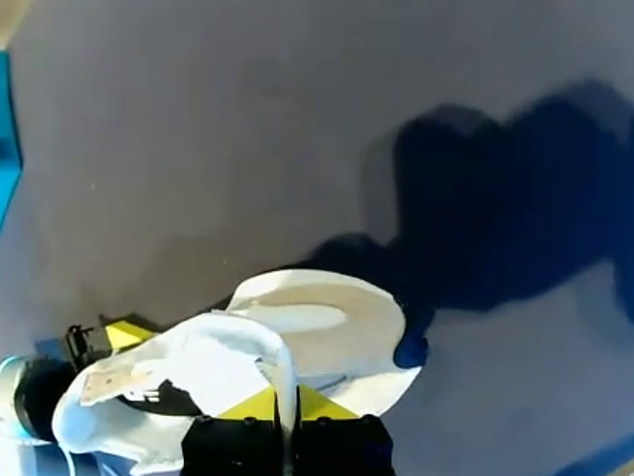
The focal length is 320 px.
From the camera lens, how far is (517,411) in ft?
0.56

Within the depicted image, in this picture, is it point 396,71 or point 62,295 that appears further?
point 62,295

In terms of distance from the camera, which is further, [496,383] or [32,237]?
[32,237]

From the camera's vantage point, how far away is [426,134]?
0.17 metres

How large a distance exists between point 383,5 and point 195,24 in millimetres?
139

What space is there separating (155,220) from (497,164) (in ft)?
0.80

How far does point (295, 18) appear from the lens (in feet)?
0.57

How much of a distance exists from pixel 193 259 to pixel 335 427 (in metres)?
0.18

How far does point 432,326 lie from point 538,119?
0.14 meters

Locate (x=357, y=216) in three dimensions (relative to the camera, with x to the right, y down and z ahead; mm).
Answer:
(24, -13, 186)

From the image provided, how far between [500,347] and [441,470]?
12.1cm

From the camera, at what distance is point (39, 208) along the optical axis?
0.28m

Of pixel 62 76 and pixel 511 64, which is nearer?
pixel 511 64

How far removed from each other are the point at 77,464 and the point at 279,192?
45.8cm

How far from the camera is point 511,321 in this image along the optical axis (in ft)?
0.55

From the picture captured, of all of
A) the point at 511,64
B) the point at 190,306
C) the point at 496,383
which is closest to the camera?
the point at 511,64

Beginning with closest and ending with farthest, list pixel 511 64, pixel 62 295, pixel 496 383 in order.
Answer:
1. pixel 511 64
2. pixel 496 383
3. pixel 62 295

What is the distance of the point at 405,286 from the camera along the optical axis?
0.18 meters

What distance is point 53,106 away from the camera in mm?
250

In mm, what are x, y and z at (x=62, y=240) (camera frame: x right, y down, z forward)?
(-284, -5, 273)

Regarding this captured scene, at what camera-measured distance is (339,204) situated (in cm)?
18.8

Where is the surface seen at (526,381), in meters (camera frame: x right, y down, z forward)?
(0.148, 0.094, 0.168)

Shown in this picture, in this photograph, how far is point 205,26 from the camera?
19.1 cm
